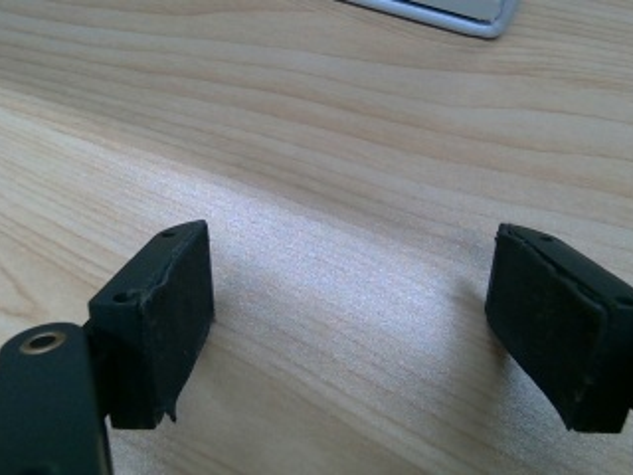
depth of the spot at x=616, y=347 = 6 centimeters.
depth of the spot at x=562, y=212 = 12 centimeters.
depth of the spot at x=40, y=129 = 13 centimeters.
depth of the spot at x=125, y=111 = 14 centimeters.
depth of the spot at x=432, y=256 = 11 centimeters.
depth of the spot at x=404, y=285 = 11 centimeters.
